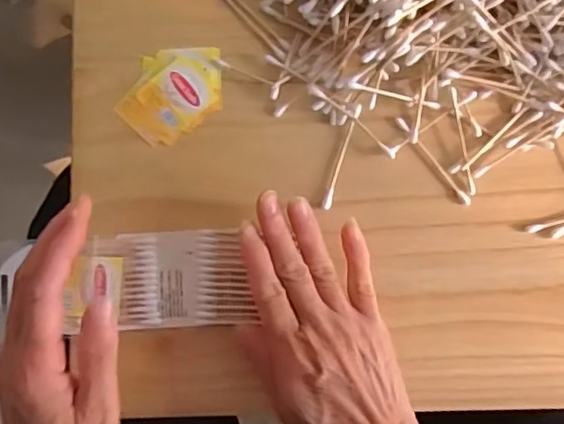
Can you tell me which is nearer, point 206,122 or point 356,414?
point 356,414

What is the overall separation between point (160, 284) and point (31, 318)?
0.361 ft

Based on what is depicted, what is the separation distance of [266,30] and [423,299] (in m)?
0.206

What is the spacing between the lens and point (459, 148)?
40.4 centimetres

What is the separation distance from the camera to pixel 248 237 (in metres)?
0.366

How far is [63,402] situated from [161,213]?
5.55 inches

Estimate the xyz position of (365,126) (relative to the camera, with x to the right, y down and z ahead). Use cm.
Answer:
(5.4, -5.7, 40.3)

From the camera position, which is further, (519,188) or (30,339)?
(519,188)

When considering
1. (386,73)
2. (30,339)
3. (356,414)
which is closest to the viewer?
(30,339)

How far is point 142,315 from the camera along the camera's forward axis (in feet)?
1.288

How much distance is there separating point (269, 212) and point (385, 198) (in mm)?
83

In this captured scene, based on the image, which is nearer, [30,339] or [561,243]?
[30,339]

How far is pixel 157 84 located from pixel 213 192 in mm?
82

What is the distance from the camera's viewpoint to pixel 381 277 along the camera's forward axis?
0.403 meters

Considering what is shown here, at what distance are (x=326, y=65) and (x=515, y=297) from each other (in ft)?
0.631

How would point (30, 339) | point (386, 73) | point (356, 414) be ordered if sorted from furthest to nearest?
1. point (386, 73)
2. point (356, 414)
3. point (30, 339)

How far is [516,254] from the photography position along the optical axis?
402 mm

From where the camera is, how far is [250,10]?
405mm

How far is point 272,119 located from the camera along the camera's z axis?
40.3 centimetres

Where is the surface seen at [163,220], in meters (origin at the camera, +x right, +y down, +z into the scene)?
(-0.079, 0.005, 0.399)

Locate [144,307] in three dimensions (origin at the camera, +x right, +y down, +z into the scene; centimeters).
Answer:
(-9.0, 6.2, 39.4)

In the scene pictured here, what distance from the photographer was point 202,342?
1.340 feet

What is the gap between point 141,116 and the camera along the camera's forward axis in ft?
1.317
